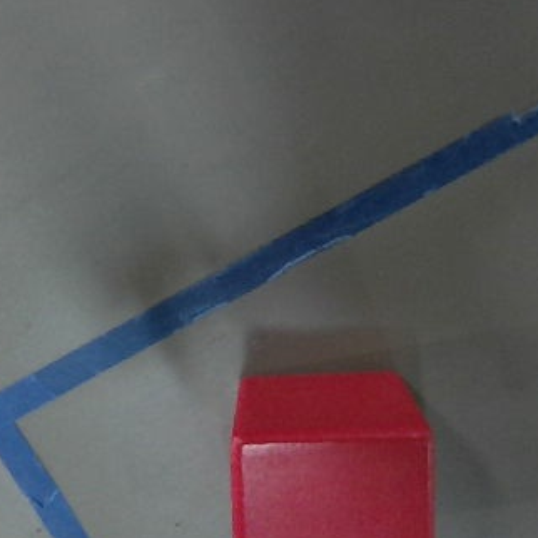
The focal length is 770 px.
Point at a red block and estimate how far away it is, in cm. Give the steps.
Pixel: (329, 448)
Opposite edges: (232, 497), (431, 491)
Size in the image = √((431 - 232)² + (497 - 491)²) = 199 px
Physical size ≈ 4.8 cm
Depth = focal length × physical size / size in the image = 770 × 4.8 / 199 = 18.6 cm
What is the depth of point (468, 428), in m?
0.235
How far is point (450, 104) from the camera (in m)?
0.216
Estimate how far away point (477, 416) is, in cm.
23.4
